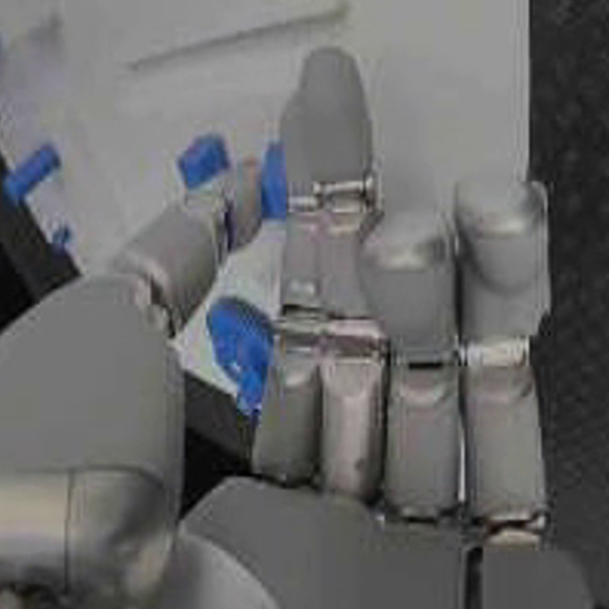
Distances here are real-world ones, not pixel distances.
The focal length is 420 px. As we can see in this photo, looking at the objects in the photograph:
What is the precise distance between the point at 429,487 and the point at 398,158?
0.083 metres

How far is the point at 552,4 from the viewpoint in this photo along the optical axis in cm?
8.7

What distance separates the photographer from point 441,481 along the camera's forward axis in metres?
0.087

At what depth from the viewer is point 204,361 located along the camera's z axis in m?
0.326

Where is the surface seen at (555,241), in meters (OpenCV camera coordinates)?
(0.083, -0.014, 0.124)

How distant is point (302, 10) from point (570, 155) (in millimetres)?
86

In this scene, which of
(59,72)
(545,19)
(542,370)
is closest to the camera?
(545,19)

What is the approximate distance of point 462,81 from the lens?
10.6cm

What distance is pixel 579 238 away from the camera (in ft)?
0.393

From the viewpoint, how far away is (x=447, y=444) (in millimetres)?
88

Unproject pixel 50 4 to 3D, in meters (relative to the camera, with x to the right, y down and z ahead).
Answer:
(-0.123, -0.118, 0.156)

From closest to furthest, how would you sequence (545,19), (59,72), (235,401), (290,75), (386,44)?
(545,19)
(386,44)
(290,75)
(59,72)
(235,401)

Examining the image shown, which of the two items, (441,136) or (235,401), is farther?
(235,401)

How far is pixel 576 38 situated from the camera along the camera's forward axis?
0.289 feet

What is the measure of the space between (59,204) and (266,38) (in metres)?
0.225

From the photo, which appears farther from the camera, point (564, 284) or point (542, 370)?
point (542, 370)

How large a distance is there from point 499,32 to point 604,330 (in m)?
0.096

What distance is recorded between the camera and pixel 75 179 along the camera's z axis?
0.771ft

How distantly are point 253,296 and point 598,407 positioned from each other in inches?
6.85

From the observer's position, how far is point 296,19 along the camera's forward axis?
0.118 m

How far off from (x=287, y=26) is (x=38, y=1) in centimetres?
13.7

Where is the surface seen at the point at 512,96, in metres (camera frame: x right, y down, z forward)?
(0.058, -0.043, 0.101)

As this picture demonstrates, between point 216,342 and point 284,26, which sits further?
point 216,342
